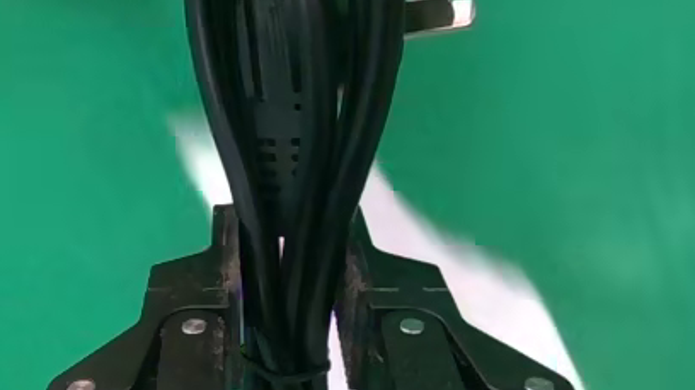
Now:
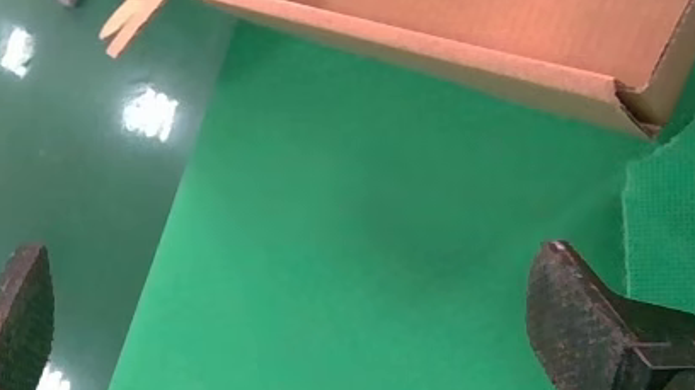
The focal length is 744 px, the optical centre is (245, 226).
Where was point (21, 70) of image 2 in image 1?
out of view
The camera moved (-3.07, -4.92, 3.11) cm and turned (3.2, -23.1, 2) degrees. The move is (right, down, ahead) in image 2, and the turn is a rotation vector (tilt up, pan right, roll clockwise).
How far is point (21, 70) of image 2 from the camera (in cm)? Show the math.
In image 1: out of view, so can't triangulate
Depth ≈ 187.9 cm
